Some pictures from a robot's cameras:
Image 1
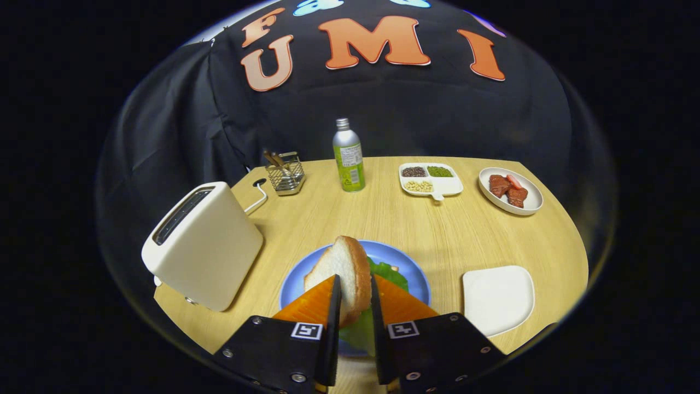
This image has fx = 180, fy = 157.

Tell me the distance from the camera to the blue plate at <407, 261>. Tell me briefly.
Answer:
0.242 meters from the camera.
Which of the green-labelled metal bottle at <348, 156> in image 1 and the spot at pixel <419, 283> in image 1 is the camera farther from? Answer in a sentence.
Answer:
The green-labelled metal bottle at <348, 156> in image 1 is more distant.
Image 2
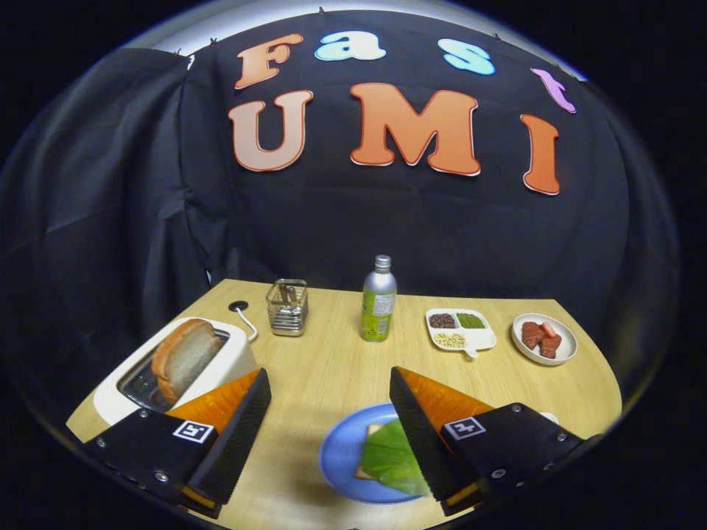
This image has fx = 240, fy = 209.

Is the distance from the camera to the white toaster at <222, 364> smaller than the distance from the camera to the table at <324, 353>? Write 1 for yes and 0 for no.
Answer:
1
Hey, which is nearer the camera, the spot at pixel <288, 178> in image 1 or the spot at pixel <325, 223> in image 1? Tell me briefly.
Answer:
The spot at pixel <325, 223> in image 1 is in front.
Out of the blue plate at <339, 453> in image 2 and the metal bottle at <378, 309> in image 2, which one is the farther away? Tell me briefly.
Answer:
Farther: the metal bottle
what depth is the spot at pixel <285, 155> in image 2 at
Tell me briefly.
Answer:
It's 0.655 meters away.
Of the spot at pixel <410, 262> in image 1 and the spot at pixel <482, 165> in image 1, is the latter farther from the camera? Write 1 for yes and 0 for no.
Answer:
1
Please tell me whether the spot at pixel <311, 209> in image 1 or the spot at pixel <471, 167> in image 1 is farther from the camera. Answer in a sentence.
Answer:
The farther one is the spot at pixel <471, 167> in image 1.
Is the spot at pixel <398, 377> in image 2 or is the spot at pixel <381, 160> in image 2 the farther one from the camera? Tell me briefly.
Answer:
The spot at pixel <381, 160> in image 2.
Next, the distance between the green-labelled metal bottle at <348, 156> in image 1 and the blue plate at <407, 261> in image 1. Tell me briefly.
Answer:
Close to 0.285 meters.
